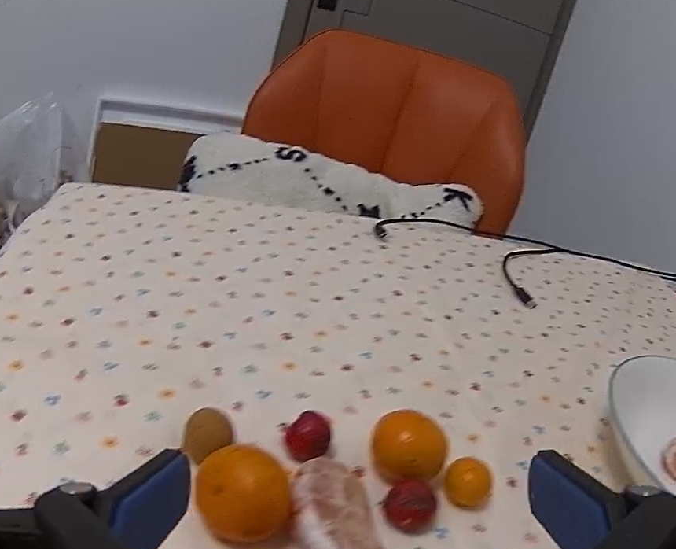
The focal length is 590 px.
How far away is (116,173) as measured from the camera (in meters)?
1.626

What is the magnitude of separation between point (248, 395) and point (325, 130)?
0.752 metres

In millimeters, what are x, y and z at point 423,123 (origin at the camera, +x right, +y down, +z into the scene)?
(147, -267, 998)

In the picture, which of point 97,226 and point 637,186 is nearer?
point 97,226

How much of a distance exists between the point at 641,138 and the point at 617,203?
7.61 inches

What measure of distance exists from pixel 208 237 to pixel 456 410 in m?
0.253

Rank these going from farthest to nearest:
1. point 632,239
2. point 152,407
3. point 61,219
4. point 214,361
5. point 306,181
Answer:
point 632,239, point 306,181, point 61,219, point 214,361, point 152,407

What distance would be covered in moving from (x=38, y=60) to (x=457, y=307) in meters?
1.583

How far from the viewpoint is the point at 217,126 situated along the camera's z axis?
5.569 ft

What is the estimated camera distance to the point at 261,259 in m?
0.474

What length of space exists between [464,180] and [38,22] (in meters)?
1.339

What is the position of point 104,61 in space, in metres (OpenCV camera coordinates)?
(-0.694, -0.638, 1.564)

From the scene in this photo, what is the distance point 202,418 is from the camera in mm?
270

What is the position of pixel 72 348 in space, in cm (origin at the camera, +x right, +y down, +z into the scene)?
(-15.7, 4.1, 31.9)

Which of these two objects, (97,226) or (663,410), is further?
(97,226)

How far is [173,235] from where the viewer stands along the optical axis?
0.477m

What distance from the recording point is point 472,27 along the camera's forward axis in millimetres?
1706

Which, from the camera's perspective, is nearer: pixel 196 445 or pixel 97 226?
pixel 196 445

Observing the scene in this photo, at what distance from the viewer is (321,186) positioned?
911 mm

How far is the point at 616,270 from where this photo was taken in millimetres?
676

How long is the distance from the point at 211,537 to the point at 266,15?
5.355 ft

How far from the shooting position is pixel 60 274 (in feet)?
1.255

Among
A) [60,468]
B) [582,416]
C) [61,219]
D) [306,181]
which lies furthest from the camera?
[306,181]
